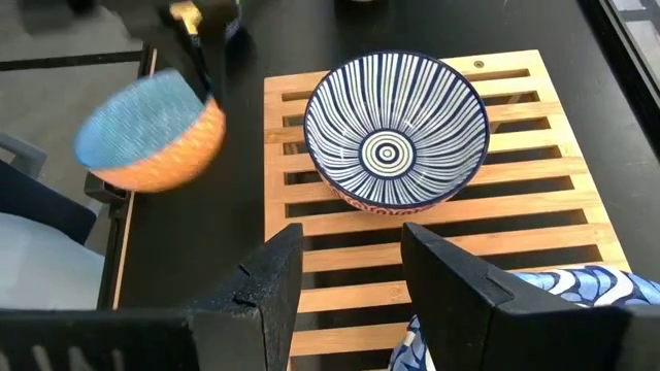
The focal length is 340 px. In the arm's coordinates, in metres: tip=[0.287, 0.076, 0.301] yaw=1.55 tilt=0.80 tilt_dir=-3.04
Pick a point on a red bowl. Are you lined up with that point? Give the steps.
Red bowl: pixel (394, 128)
Where the gripper would land if it went straight down: (368, 292)
Offset right in the picture ≈ 0.026 m
Offset up in the picture ≈ 0.120 m
Picture right, in the arm's axes = (cos(yaw), sin(yaw)) = (cos(1.55), sin(1.55)) = (0.021, 1.000)
Picture up, in the arm's axes = (-sin(yaw), cos(yaw)) = (-1.000, 0.021)
Move = offset right × picture right + offset up × picture up = 0.026 × (0.021, 1.000) + 0.120 × (-1.000, 0.021) = (-0.119, 0.029) m
New position = tip + move = (0.287, 0.076) + (-0.119, 0.029) = (0.168, 0.105) m
Length of the move = √((-0.119)² + 0.029²) = 0.122 m
Lined up (within 0.02 m)? 0.122 ≥ 0.02, so no
